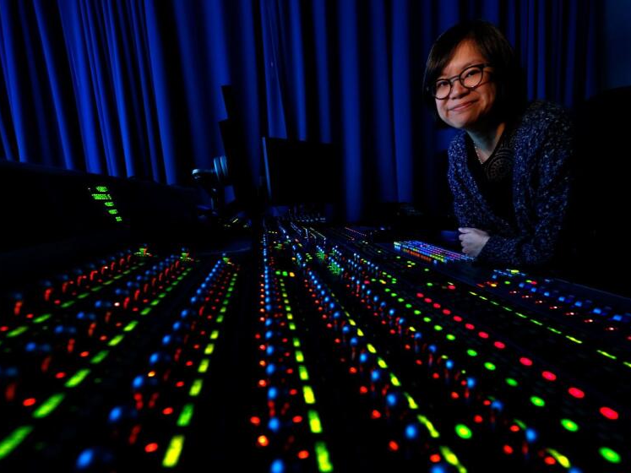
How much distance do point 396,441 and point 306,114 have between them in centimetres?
219

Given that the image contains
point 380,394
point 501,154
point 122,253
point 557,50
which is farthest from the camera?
point 557,50

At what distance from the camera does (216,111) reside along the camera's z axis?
2154mm

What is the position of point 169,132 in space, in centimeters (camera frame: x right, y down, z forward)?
(-96, -69, 204)

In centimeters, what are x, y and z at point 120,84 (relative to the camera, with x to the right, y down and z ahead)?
(-128, -100, 205)

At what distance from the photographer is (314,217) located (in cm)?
193

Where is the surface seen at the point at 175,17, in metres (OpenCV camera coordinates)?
(-0.93, -1.47, 2.07)

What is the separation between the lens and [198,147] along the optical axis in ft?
6.95

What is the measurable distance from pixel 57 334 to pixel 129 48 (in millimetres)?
2470

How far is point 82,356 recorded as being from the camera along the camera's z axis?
0.96ft

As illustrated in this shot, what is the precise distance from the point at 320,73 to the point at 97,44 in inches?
59.1

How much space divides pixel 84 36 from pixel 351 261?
8.45 ft

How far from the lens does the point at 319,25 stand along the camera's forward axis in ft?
6.96

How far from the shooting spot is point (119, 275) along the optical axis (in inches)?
19.8

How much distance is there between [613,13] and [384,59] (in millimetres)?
2013

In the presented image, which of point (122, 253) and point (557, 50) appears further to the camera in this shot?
point (557, 50)

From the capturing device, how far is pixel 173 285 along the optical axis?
20.4 inches

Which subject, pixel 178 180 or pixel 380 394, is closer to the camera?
pixel 380 394

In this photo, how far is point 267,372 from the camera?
0.88 feet

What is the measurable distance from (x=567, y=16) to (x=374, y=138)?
191cm

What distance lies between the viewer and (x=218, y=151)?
2.17 meters

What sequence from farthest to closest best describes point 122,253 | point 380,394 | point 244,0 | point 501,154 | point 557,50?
point 557,50 > point 244,0 > point 501,154 > point 122,253 > point 380,394
